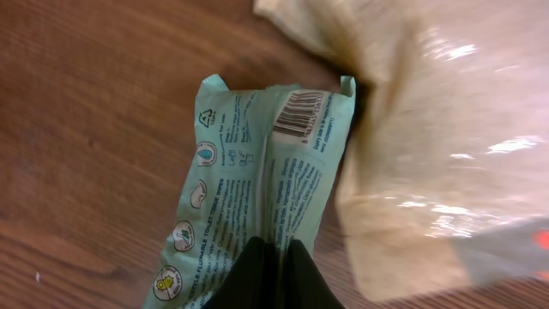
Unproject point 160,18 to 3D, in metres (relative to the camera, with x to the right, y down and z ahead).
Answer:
(-0.066, -0.078, 0.158)

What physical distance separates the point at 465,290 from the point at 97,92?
0.807 feet

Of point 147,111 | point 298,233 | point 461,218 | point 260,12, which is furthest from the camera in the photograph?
point 147,111

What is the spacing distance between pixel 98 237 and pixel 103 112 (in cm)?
7.9

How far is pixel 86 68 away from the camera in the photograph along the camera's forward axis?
0.540 feet

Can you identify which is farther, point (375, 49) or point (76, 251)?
point (76, 251)

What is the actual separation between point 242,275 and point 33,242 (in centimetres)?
18.7

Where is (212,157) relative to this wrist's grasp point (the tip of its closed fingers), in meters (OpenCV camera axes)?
(-0.027, -0.033, 0.027)

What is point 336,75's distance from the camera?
153 mm

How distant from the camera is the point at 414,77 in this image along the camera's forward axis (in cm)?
9.8

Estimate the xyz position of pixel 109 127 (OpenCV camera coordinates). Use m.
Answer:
(-0.100, -0.017, 0.167)

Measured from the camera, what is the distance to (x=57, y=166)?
0.564 feet

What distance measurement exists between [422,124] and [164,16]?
147 mm

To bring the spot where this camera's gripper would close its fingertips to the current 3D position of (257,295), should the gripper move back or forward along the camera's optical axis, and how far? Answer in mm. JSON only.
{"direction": "back", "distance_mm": 33}

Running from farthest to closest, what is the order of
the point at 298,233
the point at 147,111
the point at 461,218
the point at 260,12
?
the point at 147,111 > the point at 260,12 > the point at 461,218 > the point at 298,233

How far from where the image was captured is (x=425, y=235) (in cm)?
11.6

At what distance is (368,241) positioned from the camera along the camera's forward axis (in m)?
0.124

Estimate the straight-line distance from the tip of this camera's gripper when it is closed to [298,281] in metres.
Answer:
0.031

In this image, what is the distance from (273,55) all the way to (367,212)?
0.318ft

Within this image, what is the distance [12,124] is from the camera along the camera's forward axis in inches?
6.76

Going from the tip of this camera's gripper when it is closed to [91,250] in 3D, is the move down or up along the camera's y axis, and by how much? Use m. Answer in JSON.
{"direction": "down", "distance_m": 0.027}

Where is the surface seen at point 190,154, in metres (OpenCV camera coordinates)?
(-0.051, 0.000, 0.165)

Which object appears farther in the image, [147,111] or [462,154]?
[147,111]

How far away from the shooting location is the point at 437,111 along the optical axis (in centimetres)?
10.1

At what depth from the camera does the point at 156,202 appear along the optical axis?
6.65 inches

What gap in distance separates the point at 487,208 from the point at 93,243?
0.213m

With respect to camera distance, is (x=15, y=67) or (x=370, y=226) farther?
(x=15, y=67)
